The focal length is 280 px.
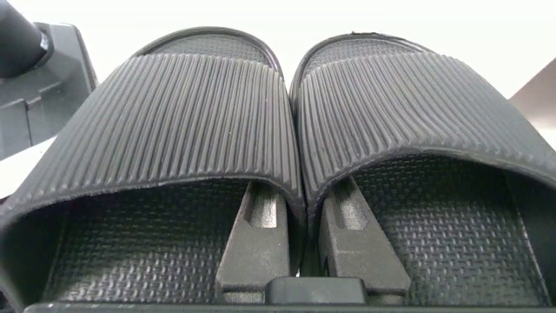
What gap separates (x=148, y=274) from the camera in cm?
9.3

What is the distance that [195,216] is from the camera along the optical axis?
0.102m

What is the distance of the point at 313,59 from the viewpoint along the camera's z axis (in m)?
0.142

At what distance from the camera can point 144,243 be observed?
0.097 m

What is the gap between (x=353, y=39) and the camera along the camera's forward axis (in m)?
0.155

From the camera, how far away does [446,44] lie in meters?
0.472

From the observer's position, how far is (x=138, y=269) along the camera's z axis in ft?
0.305

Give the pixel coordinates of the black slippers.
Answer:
[200,113]

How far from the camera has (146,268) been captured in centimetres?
9.4
